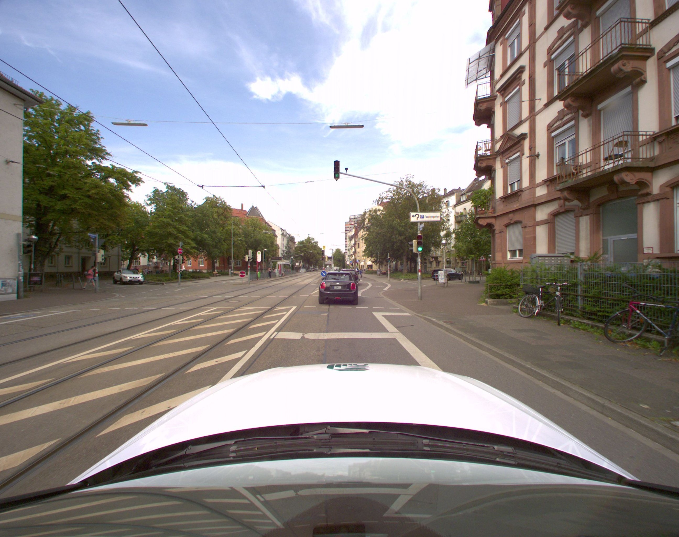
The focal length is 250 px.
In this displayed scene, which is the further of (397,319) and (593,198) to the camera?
(593,198)

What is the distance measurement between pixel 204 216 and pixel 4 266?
1300 inches

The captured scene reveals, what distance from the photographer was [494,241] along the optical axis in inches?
672

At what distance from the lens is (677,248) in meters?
7.80

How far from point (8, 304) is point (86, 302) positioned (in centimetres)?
250

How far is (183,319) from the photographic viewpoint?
7.89 metres

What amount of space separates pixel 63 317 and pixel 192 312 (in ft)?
12.3

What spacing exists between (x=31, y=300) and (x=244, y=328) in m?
14.1

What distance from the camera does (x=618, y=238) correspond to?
370 inches

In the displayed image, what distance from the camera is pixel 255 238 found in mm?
58980

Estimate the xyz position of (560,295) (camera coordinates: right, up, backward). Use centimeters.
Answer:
(573, -74, -672)

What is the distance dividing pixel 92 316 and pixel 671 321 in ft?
46.3

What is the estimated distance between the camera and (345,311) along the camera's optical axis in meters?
9.07

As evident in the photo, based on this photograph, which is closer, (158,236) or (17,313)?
(17,313)

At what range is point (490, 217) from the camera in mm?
15776

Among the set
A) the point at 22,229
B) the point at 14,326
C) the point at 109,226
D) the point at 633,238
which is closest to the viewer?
the point at 14,326

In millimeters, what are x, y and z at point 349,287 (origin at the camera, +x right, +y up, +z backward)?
(192, -824, -10271)

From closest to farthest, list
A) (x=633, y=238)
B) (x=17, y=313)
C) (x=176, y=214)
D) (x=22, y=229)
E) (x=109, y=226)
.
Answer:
(x=633, y=238)
(x=17, y=313)
(x=22, y=229)
(x=109, y=226)
(x=176, y=214)

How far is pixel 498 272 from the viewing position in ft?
33.8

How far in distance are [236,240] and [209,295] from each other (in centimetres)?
3851

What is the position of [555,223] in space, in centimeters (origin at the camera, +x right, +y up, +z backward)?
(987, 200, -1189)

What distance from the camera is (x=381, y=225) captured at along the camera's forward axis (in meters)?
32.6

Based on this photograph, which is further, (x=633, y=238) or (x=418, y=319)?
(x=633, y=238)
